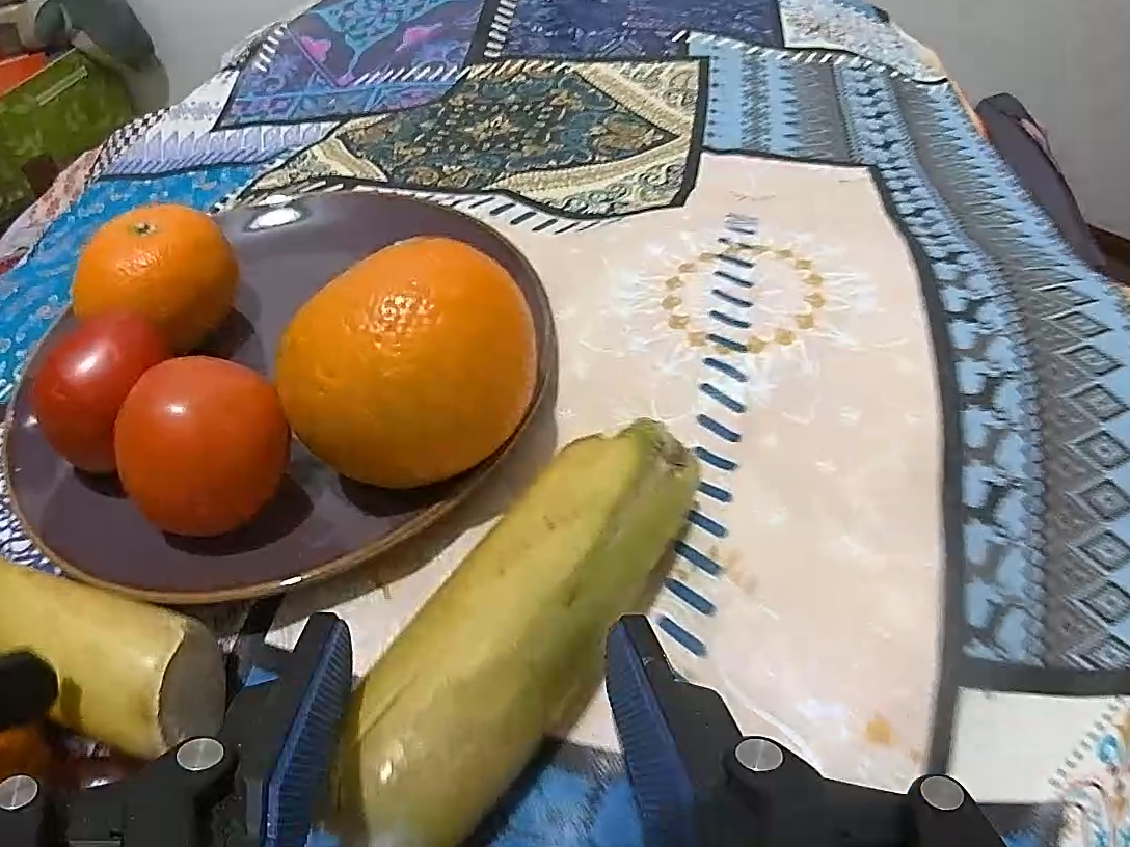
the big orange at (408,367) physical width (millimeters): 64
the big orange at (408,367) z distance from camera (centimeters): 14
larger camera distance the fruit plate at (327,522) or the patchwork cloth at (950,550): fruit plate
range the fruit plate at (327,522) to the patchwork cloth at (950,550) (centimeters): 16
